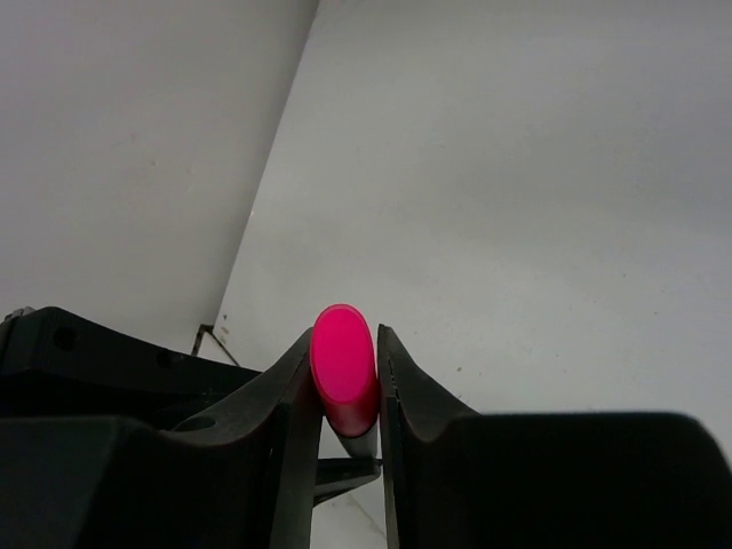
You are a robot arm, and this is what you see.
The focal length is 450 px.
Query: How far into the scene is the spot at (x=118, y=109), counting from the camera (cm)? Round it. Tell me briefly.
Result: Around 68 centimeters.
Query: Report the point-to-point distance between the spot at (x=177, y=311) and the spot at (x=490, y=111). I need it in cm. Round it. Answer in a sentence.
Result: It comes to 66 centimeters.
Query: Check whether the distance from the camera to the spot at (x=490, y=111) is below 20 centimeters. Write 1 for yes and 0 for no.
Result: 0
